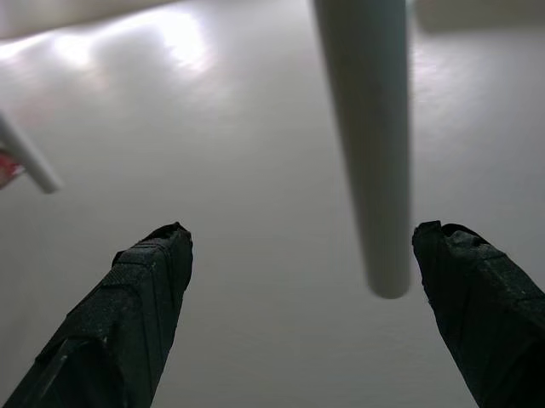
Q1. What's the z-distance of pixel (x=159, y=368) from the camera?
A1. approximately 7.8 cm

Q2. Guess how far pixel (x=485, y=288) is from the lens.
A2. approximately 7.1 cm

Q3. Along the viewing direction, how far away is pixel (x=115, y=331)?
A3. approximately 6.1 cm

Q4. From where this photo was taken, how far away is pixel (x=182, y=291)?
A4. approximately 9.9 cm

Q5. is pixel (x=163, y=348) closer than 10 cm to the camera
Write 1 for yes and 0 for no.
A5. 1

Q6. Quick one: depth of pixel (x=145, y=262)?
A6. approximately 7.8 cm

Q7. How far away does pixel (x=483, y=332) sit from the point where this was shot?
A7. approximately 7.1 cm

